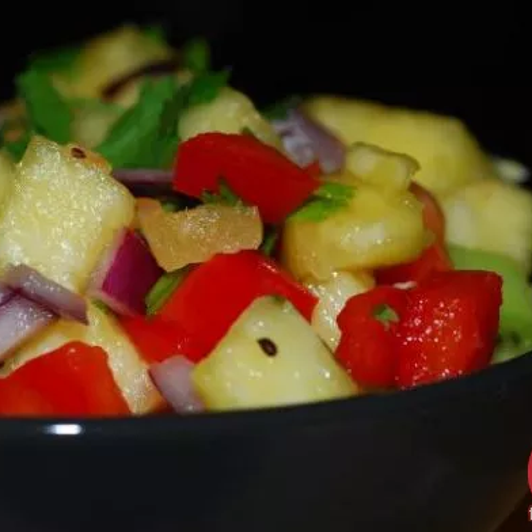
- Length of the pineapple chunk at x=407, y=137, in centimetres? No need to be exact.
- approximately 3 cm
